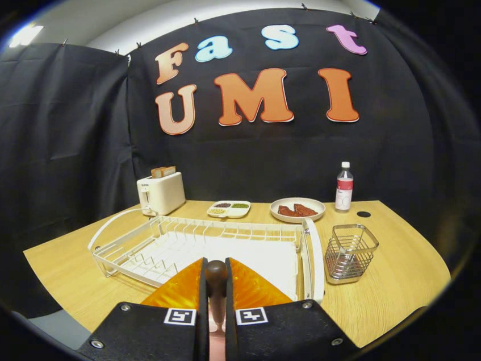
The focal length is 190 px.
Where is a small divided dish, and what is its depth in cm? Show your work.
Position in the image: (228, 208)
Edge pixels: (208, 208), (249, 210)
Size in pixels = √((249 − 208)² + (210 − 208)²) = 41 px
Real size ≈ 15.3 cm
Depth = focal length × real size / size in pixels = 190 × 15.3 / 41 = 70.9 cm
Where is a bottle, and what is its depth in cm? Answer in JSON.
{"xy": [344, 182], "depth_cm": 49.1}
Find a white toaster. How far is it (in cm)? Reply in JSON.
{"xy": [160, 190], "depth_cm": 63.6}
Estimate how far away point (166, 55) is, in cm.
85.9
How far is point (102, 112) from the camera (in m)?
0.89
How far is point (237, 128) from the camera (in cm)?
78.3
